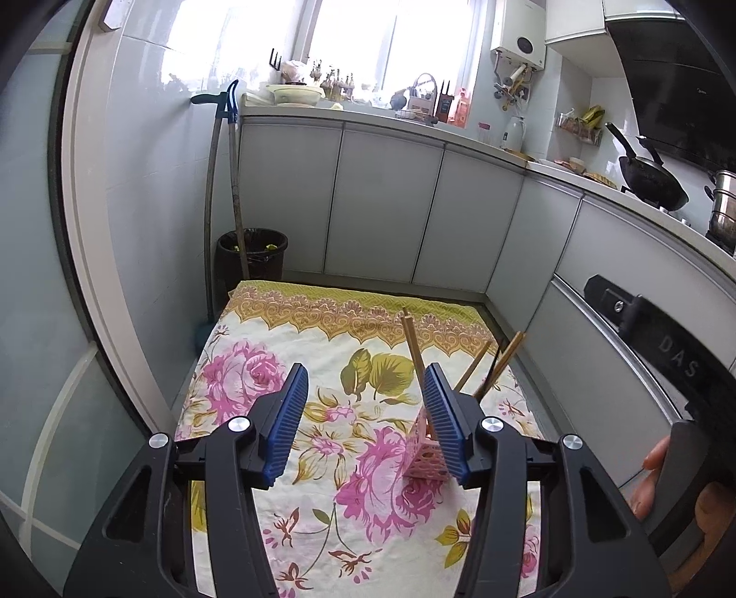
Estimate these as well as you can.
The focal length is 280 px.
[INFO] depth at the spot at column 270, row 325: 53 centimeters
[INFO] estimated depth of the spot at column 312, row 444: 35 centimeters
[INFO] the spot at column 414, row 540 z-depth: 25 centimeters
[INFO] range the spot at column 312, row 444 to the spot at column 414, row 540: 19 centimeters
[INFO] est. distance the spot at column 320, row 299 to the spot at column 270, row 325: 14 centimeters
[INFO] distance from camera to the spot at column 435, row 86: 126 centimeters
